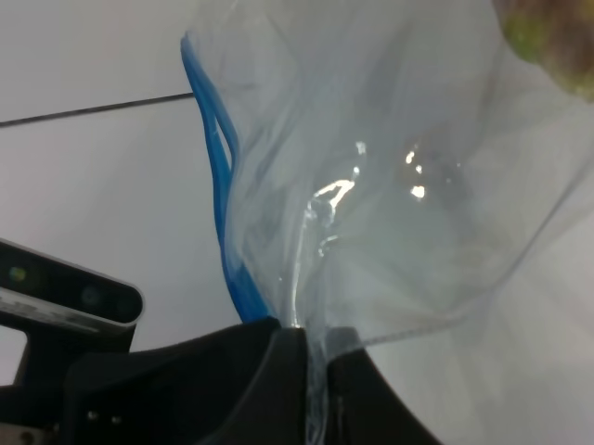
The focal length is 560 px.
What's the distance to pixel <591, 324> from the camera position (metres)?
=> 0.288
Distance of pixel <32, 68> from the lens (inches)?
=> 24.3
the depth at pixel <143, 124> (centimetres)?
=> 63.3
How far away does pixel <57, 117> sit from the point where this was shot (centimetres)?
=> 64.0
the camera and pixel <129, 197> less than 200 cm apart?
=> Yes.
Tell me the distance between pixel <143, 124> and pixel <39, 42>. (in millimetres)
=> 135
